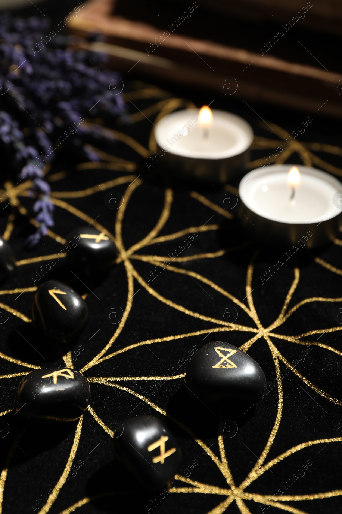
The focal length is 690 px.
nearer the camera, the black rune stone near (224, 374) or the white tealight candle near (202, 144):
black rune stone
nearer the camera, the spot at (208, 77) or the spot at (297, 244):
spot at (297, 244)
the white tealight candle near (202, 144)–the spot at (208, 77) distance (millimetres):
59
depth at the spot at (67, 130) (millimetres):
288
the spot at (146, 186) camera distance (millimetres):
281
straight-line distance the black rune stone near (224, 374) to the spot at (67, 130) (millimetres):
138
